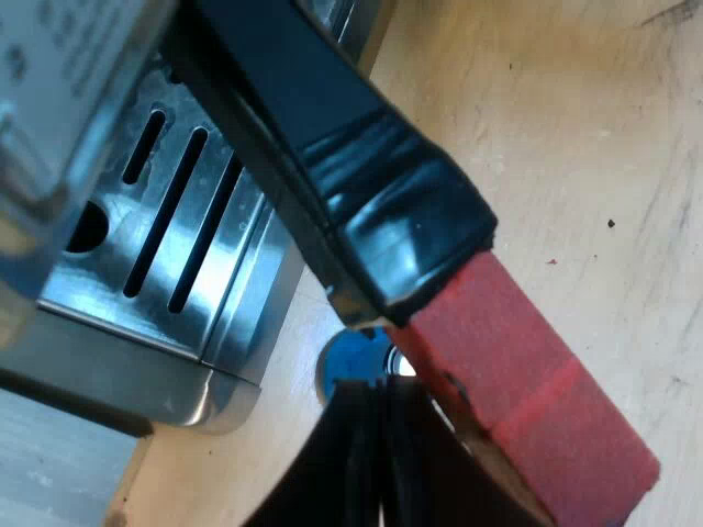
The real-world distance between pixel (197, 187) and the wooden table near (593, 132) is approximately 21 cm.
The real-world distance between pixel (90, 269) and the blue tamper near (349, 357) is approximately 11 cm.
The real-world distance between pixel (658, 501) and pixel (514, 382) is approximately 24 cm.
